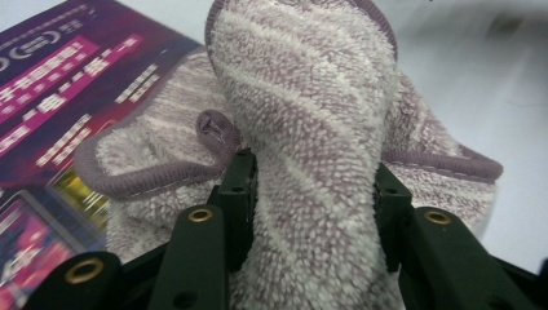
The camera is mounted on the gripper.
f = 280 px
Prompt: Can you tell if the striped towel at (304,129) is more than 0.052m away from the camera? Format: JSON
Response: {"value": true}

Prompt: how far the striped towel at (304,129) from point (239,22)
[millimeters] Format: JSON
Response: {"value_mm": 47}

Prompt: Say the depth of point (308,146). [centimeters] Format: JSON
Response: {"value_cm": 7.6}

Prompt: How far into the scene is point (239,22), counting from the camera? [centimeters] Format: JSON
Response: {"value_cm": 9.6}

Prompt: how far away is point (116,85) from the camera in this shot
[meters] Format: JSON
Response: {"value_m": 0.157}

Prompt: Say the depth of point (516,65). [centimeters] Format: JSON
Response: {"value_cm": 17.4}

